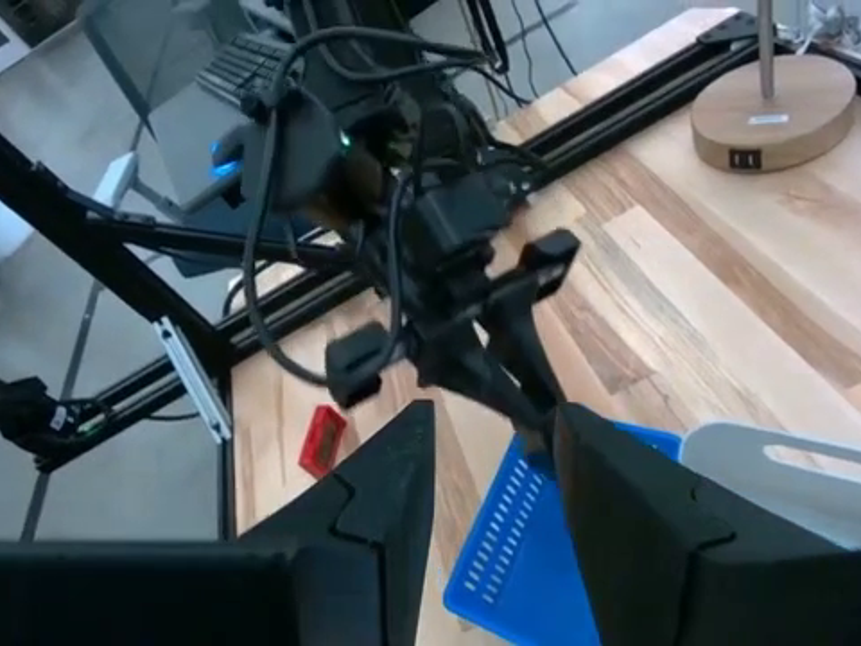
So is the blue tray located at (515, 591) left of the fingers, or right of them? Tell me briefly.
Right, as far as I can tell.
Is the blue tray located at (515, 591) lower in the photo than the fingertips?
Yes.
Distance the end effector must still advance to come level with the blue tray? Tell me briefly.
Around 22.1 centimeters forward.
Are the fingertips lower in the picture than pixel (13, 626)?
No.
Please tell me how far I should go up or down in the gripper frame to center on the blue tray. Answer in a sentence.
Go 26.2 centimeters down.
